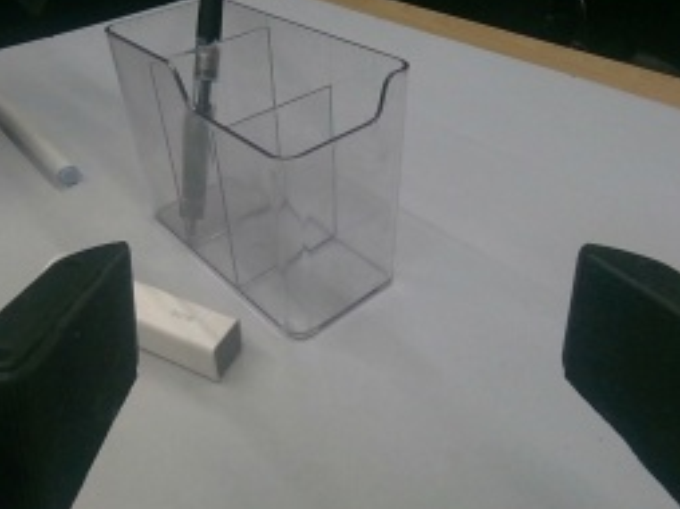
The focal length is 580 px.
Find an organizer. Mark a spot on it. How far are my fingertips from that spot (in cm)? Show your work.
Where the fingertips would meet: at (332, 282), depth ≈ 11.2 cm
Organizer: at (282, 172), depth ≈ 18.6 cm
Forward = object depth − fingertip depth = 18.6 − 11.2 = 7.4 cm
Right of the fingertips ≈ -1.0 cm
Down from the fingertips ≈ -3.0 cm
Distance = √(forward² + right² + down²) = √(7.4² + (-1.0)² + (-3.0)²) = 8.0 cm
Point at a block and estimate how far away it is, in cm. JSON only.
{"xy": [180, 330], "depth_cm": 21.9}
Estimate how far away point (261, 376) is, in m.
0.23
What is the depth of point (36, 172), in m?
0.36
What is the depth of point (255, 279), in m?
0.24
